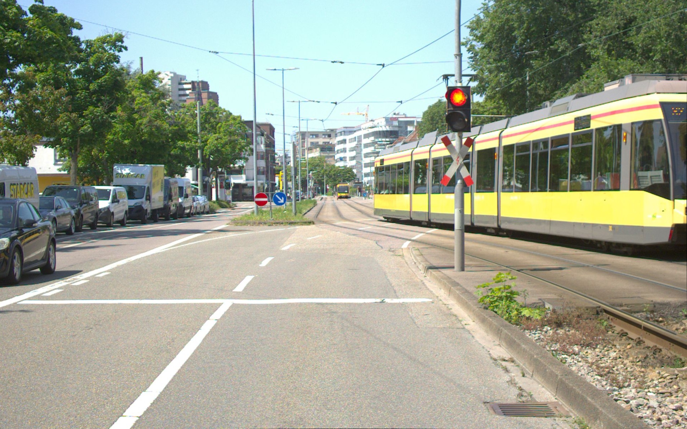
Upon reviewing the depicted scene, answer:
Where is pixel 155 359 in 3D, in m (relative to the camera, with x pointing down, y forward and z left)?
(1.33, 10.99, 1.66)

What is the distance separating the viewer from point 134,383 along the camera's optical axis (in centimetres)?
966

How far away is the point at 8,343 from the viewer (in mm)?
12038

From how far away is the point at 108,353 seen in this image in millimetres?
11438

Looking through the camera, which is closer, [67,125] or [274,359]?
[274,359]

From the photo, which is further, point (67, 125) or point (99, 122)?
point (99, 122)

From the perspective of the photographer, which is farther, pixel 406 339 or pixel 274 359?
pixel 406 339

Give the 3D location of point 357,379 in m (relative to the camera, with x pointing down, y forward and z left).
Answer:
(1.37, 9.99, -0.13)

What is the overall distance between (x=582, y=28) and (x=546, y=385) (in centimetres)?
5399

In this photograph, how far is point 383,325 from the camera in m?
13.9

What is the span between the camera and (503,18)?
64.1 metres

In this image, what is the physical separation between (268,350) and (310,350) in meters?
0.42

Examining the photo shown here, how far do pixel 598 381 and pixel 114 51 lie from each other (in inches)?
2166

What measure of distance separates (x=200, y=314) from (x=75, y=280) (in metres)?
6.21

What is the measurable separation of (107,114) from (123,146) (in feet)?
32.4

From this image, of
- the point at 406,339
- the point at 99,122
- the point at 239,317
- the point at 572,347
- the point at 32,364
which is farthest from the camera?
the point at 99,122

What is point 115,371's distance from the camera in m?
10.3

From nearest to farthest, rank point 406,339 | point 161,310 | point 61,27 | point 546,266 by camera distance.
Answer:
point 406,339, point 161,310, point 546,266, point 61,27

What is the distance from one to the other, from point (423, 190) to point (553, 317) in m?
33.6

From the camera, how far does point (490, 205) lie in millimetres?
36182

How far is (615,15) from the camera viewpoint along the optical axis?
61608 mm

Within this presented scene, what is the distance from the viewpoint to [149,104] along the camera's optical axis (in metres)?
71.7

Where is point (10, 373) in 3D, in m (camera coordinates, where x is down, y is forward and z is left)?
(1.34, 10.13, 2.74)
